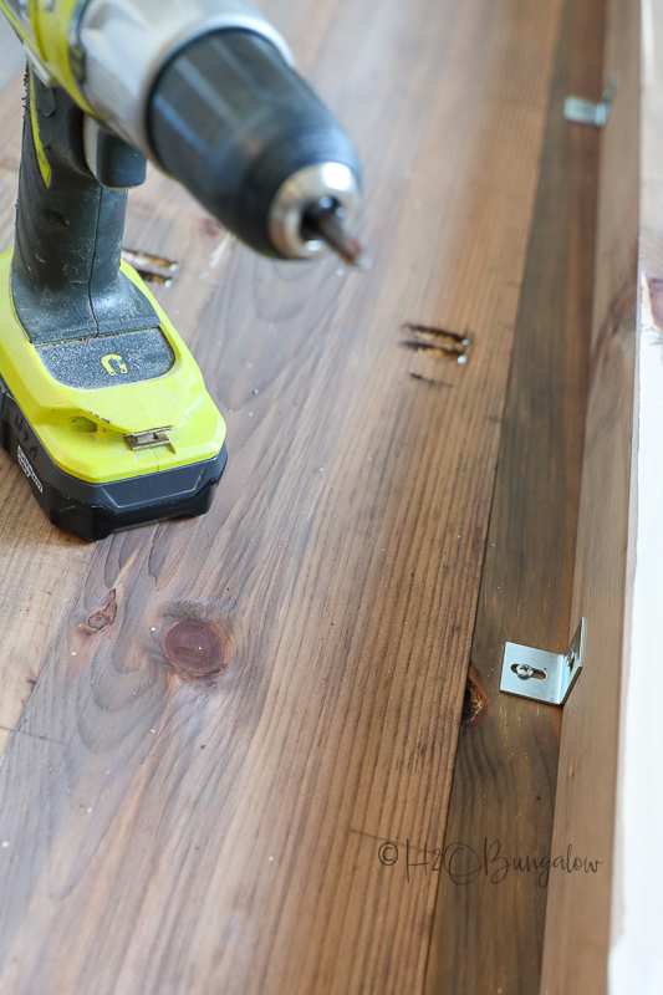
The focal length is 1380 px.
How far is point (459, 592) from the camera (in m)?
0.526
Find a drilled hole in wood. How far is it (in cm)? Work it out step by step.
Location: (437, 342)
Opposite edges: (403, 330), (467, 351)
Span in pixels = sqrt((467 - 403)^2 + (351 - 330)^2) = 67 px
True span: about 3.0 cm
Distance = focal length * true span / span in pixels = 1380 * 3.0 / 67 = 61.8 cm
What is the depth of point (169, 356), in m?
0.520
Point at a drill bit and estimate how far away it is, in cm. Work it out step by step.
Location: (335, 233)
Opposite edges: (311, 207), (366, 269)
Span in pixels = sqrt((366 - 311)^2 + (269 - 207)^2) = 83 px
True span: about 2.2 cm
Distance = focal length * true span / span in pixels = 1380 * 2.2 / 83 = 36.6 cm
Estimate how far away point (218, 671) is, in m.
0.486
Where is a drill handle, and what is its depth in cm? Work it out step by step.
Location: (69, 231)
Opposite edges: (31, 70), (86, 336)
Span in pixels = sqrt((86 - 31)^2 + (336 - 70)^2) = 272 px
True span: about 9.9 cm
Distance = focal length * true span / span in pixels = 1380 * 9.9 / 272 = 50.2 cm
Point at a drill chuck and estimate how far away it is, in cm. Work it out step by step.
Location: (253, 142)
Opposite edges: (178, 52), (327, 241)
Span in pixels = sqrt((327 - 178)^2 + (241 - 52)^2) = 241 px
True span: about 6.6 cm
Distance = focal length * true span / span in pixels = 1380 * 6.6 / 241 = 37.8 cm
